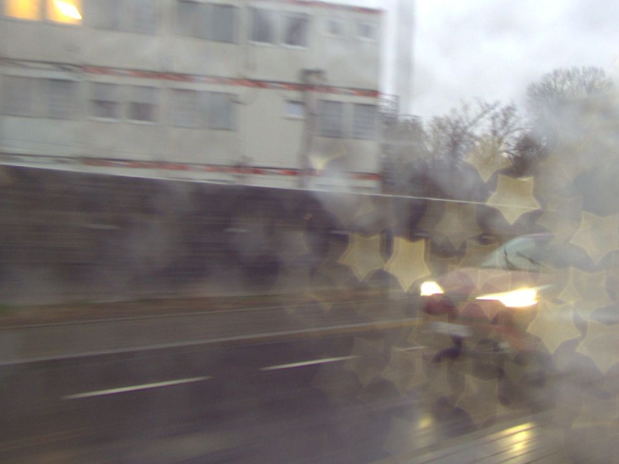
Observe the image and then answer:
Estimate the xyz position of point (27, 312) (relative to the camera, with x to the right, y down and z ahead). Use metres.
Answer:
(-3.95, 1.09, 9.34)

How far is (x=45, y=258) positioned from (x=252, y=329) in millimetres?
3700

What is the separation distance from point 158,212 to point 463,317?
247 inches

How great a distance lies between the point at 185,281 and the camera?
1160 cm

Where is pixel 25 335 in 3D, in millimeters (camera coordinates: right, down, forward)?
(-3464, 1214, 8137)

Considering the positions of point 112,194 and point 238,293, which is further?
point 238,293

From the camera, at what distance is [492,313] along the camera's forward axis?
6637 mm

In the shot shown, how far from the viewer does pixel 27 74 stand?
20352 millimetres

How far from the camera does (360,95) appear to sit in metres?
22.1

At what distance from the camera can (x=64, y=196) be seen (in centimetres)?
1035

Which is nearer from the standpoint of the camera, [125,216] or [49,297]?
[49,297]

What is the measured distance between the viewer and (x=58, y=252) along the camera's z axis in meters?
10.3

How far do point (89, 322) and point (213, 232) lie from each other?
341cm

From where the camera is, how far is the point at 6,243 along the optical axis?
32.5 feet

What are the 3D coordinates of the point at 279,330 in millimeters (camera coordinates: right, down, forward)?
(-403, 1300, 8815)

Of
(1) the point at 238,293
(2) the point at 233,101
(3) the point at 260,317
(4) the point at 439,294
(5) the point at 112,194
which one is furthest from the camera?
(2) the point at 233,101

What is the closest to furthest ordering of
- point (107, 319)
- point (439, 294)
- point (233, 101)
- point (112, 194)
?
point (439, 294)
point (107, 319)
point (112, 194)
point (233, 101)

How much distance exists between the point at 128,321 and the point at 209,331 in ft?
4.18

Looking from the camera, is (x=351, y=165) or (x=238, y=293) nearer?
(x=238, y=293)

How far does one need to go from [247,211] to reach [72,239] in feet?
10.5

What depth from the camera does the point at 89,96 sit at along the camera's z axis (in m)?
20.7

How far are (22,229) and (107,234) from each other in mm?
1293

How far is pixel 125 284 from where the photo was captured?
431 inches
